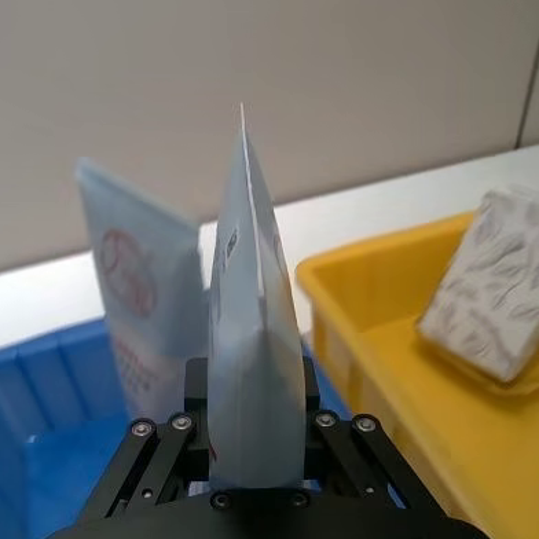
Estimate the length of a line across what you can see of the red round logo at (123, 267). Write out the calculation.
Physical span ≈ 3.9 cm
Endpoints: (106, 233), (148, 315)
Apparent span = sqrt((148 - 106)^2 + (315 - 233)^2) = 92 px
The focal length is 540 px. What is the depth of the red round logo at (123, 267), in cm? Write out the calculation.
Distance = focal length * physical span / apparent span = 540 * 3.9 / 92 = 22.9 cm
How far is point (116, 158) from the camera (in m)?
0.452
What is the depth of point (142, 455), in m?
0.144
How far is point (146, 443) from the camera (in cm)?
14.5
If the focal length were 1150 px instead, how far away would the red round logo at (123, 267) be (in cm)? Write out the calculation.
Distance = focal length * physical span / apparent span = 1150 * 3.9 / 92 = 48.8 cm
